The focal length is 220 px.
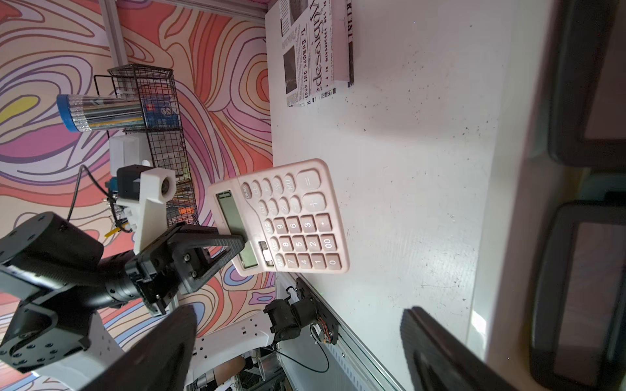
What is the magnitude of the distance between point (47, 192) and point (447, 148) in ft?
2.743

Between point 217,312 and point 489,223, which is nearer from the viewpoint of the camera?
point 489,223

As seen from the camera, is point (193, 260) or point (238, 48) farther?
point (238, 48)

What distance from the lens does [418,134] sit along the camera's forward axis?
0.299 metres

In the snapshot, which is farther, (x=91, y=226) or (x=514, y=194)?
(x=91, y=226)

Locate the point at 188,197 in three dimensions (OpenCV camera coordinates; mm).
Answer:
(-304, 5, 584)

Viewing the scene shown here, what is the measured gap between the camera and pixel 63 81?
0.501 meters

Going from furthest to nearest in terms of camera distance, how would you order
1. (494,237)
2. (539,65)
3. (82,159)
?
(82,159)
(494,237)
(539,65)

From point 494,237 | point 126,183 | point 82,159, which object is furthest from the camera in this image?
point 82,159

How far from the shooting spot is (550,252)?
0.131m

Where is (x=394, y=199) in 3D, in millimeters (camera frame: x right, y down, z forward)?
(147, 6, 349)

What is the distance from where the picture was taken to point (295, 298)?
72.2cm

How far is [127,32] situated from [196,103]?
20.1 cm

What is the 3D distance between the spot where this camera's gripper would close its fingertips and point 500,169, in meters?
0.123

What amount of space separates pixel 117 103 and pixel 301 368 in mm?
940

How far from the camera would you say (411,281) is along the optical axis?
34.4 cm

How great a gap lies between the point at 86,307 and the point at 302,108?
50.3cm

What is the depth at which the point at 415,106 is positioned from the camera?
29.7 centimetres

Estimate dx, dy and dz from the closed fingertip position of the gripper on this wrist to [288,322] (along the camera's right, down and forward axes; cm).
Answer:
(-3.7, 25.2, 46.4)

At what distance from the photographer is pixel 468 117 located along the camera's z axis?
9.70 inches

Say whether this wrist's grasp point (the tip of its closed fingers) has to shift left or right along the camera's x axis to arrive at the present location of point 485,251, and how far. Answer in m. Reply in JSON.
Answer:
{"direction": "right", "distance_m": 0.103}

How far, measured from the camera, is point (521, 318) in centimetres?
14.4

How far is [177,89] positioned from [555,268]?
2.517 feet

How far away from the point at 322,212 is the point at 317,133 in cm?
30.9

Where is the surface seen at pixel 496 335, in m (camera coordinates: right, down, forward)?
(0.116, 0.078, 0.130)

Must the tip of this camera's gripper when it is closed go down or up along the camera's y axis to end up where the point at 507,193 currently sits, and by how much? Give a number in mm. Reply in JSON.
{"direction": "up", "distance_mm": 51}

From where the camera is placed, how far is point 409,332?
9.3cm
